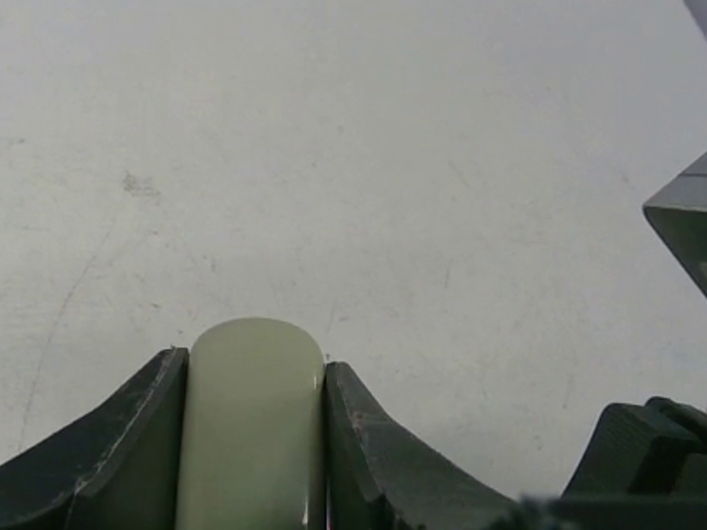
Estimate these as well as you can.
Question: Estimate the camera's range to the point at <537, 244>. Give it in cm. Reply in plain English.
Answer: The point at <537, 244> has a depth from the camera of 46.5 cm.

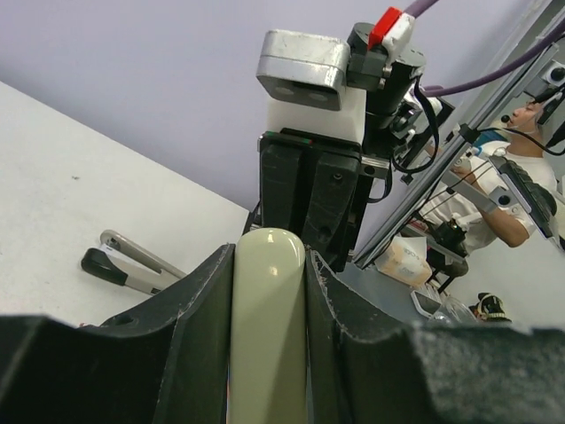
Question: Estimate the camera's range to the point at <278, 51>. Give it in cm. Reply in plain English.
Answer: The point at <278, 51> has a depth from the camera of 16.0 cm.

